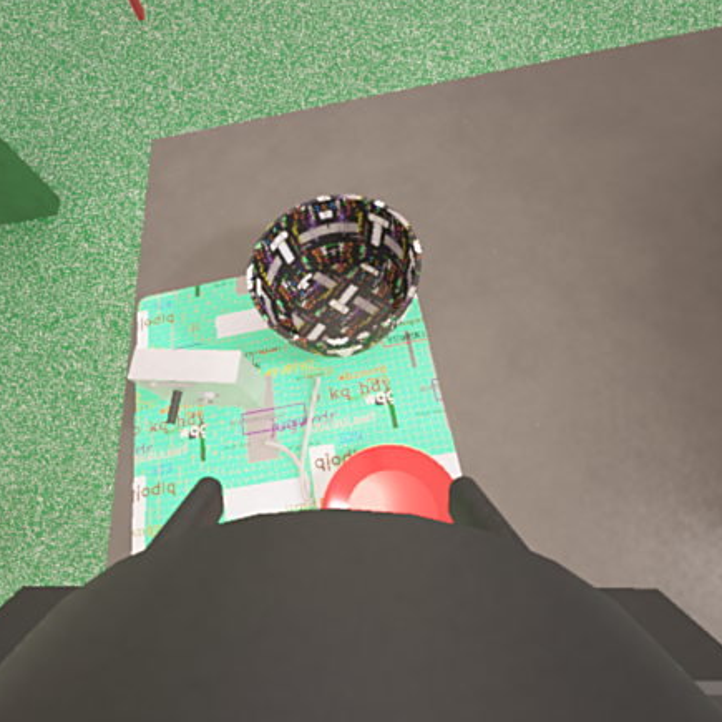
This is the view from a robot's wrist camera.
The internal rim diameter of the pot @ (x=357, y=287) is 16.3 centimetres.
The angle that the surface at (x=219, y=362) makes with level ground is 0 degrees.
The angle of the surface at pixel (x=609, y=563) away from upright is 90 degrees.
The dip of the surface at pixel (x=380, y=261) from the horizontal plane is 64 degrees.
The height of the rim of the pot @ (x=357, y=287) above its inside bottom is 8.0 centimetres.
